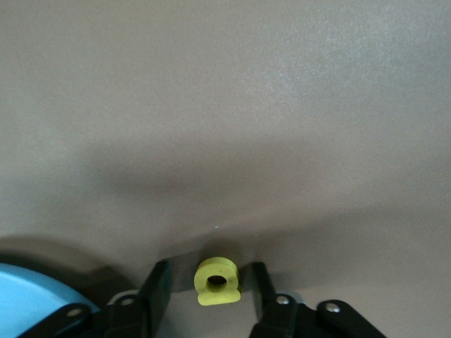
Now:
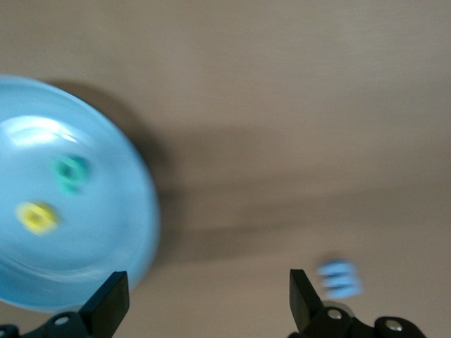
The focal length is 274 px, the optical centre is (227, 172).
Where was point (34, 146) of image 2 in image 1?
out of view
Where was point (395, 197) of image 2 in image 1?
out of view
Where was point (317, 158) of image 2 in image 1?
[367, 288]
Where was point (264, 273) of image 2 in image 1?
out of view
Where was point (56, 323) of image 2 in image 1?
on the gripper
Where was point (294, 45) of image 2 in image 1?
[305, 145]
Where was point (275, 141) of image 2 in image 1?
[302, 274]
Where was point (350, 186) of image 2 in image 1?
[426, 321]
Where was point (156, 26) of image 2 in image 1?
[111, 152]
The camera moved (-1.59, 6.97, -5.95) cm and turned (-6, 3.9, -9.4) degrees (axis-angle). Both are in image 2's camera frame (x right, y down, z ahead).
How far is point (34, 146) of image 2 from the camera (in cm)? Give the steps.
Match in image 1: out of view, so can't triangulate
Estimated depth ~ 22.0 cm
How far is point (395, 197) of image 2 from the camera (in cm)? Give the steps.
Match in image 1: out of view, so can't triangulate
Estimated depth ~ 22.5 cm
